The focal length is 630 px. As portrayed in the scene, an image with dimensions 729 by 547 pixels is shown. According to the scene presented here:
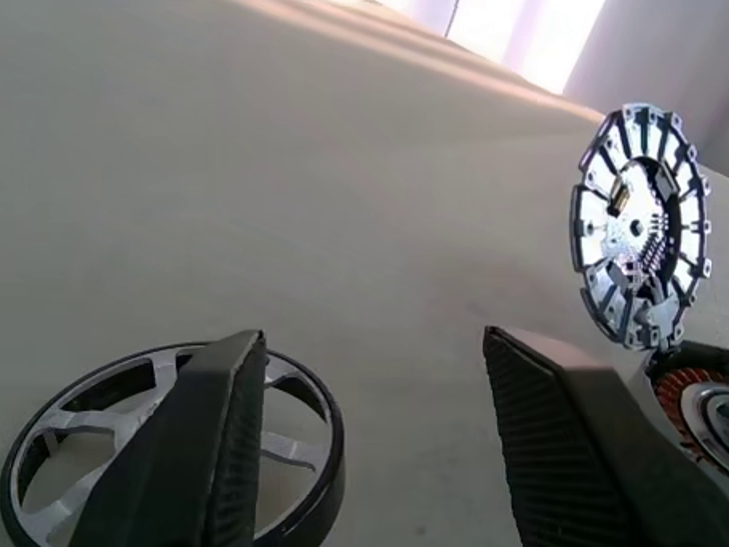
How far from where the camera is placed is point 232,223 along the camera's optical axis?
12.06 inches

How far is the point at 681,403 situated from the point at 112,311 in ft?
0.71

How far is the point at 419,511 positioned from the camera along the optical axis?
19.7 centimetres

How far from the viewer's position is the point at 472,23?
1.02 m

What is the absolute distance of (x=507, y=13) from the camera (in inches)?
41.28

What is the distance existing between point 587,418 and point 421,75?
646mm

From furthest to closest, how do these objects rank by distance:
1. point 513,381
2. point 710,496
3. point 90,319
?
point 90,319 → point 513,381 → point 710,496

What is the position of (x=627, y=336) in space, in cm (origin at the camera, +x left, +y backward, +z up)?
(-9.6, -23.9, -2.3)

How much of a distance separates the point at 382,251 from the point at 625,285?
0.396 feet

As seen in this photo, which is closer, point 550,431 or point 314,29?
point 550,431

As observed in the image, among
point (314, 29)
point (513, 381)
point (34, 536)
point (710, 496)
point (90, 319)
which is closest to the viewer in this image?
point (710, 496)

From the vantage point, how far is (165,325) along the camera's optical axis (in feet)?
0.76

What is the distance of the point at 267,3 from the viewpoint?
30.72 inches

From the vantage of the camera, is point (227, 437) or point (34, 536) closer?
point (227, 437)

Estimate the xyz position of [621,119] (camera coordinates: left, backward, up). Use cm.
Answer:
(-9.3, -23.8, 5.6)

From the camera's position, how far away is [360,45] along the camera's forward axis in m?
0.73

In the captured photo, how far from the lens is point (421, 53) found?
2.551ft

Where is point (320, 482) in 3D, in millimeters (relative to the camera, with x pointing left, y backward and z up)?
(9, -136, -46)

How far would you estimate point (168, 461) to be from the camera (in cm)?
6.5

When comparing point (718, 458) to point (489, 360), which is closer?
point (489, 360)

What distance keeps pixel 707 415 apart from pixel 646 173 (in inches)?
3.70

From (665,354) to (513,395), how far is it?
18.9cm
